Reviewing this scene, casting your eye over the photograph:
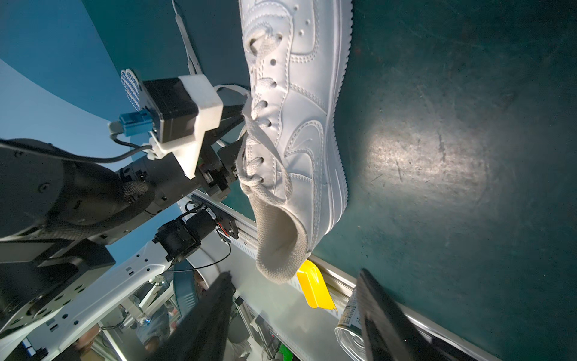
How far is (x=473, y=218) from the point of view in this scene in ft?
0.555

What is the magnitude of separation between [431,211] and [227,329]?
0.188 m

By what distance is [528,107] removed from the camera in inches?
4.83

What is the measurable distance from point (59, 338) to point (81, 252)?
0.279m

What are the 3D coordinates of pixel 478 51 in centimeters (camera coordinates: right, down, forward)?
(11.6, -6.5, 12.5)

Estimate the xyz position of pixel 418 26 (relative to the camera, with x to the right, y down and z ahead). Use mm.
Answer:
(86, -87, 137)

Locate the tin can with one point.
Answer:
[349,331]

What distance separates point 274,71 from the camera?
5.33 inches

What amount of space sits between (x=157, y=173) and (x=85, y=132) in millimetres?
585

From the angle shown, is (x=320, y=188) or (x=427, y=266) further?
(x=427, y=266)

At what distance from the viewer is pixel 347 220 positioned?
0.850 feet

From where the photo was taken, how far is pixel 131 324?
865 millimetres

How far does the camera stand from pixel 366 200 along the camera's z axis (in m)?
0.227

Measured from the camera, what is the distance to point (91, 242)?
0.631 feet

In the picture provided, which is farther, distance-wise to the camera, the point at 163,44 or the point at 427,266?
the point at 163,44

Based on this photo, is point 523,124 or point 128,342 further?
point 128,342

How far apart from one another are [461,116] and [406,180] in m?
0.065

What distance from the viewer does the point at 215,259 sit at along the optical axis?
807mm
